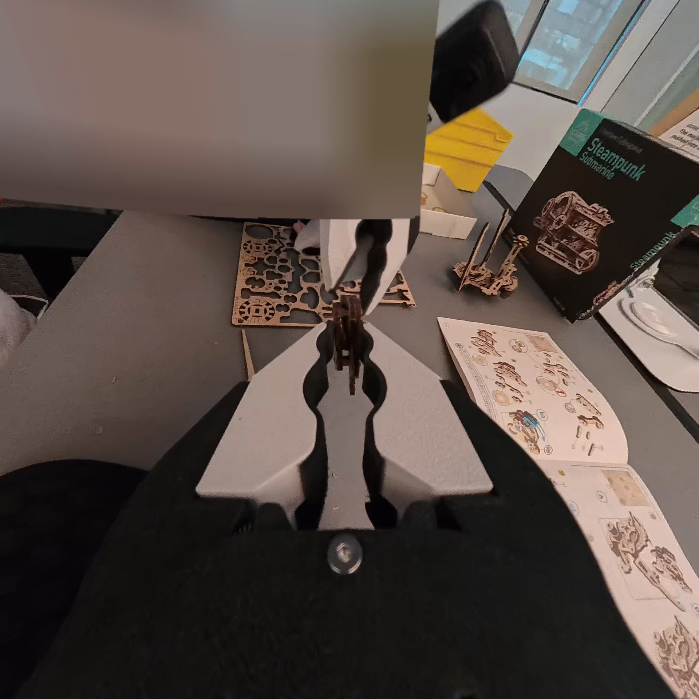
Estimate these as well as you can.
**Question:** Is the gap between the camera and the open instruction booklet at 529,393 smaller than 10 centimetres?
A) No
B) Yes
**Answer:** A

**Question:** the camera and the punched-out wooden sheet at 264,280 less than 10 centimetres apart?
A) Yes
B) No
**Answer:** B

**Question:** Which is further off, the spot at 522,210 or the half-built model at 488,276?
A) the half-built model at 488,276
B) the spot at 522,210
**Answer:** B

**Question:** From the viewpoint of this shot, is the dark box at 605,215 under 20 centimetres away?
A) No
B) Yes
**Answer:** A

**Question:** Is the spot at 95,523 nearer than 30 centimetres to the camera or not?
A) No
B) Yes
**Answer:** B

